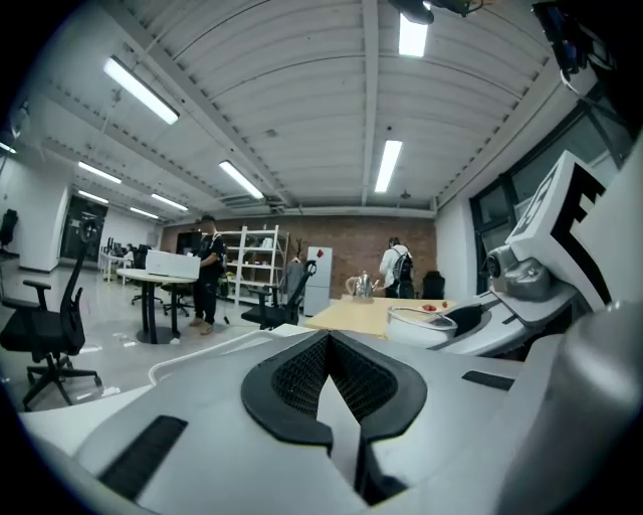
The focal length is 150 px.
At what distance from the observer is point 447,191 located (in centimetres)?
251.7

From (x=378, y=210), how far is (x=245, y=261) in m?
3.446

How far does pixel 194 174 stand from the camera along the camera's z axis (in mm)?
2499

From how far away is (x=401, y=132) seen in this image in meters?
1.559

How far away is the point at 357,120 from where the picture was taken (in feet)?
4.912

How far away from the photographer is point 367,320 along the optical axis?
2.069 feet

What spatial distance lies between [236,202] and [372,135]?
3.484 meters

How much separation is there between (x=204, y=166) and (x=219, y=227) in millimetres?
2453

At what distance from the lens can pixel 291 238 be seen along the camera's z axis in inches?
152.26

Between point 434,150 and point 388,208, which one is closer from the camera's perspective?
point 434,150

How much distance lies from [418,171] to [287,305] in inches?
116.92

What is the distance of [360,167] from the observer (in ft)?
7.966

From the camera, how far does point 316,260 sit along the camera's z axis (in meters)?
3.119

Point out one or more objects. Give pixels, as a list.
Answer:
- cup (422,323)

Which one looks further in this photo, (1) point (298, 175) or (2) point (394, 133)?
(1) point (298, 175)

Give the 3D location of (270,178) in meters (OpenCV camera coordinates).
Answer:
(-1.090, -1.547, 2.739)

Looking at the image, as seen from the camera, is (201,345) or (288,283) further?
(288,283)

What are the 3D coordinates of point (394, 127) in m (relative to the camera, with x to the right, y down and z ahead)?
(0.882, -1.659, 1.506)
